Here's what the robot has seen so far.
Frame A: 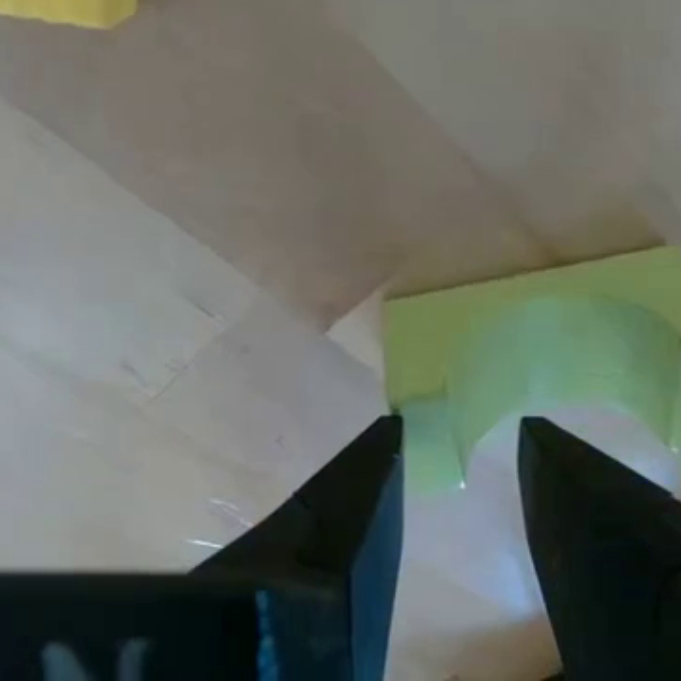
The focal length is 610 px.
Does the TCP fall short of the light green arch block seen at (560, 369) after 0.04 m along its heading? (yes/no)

No.

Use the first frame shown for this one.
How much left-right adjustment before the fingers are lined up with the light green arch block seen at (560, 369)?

Right by 0.02 m.

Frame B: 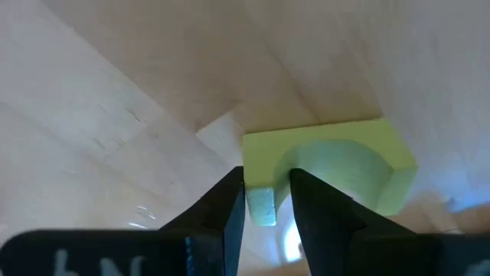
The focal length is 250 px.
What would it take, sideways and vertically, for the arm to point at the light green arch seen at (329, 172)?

Right by 0.03 m; up by 0.00 m.

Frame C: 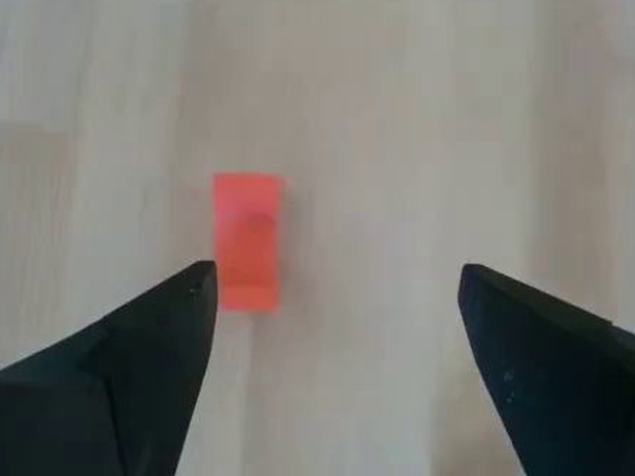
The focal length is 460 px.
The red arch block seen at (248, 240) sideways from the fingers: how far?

Left by 0.03 m.

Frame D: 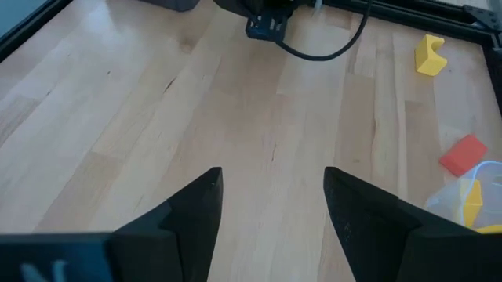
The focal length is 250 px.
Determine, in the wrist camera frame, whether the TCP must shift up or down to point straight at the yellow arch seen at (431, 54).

Up.

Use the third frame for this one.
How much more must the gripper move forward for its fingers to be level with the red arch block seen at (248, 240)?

0.09 m.

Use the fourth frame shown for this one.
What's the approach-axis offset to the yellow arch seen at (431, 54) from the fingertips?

0.33 m.

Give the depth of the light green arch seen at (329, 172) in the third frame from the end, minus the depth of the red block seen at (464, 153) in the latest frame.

-0.22 m.

